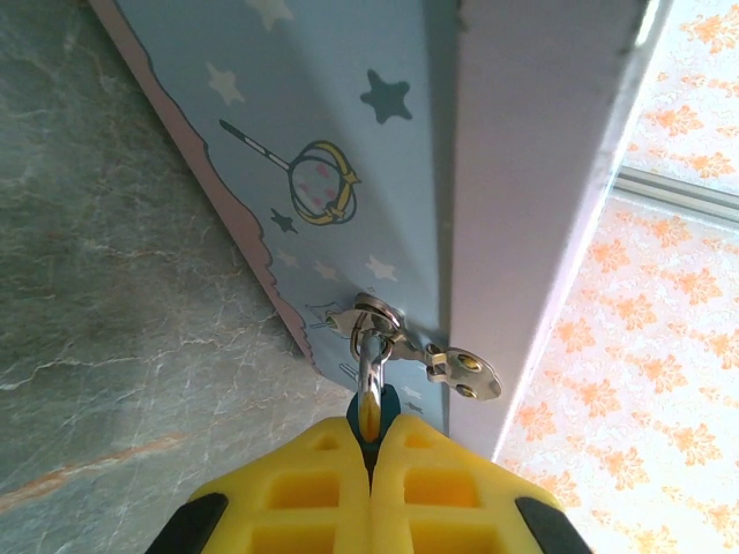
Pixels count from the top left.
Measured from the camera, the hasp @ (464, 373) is 10.1 centimeters away.
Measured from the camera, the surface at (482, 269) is 7.3 centimeters away.
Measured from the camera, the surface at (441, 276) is 8.0 centimeters away.
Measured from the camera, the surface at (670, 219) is 70.5 centimeters away.
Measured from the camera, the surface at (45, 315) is 8.6 centimeters away.
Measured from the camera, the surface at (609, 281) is 69.9 centimeters away.
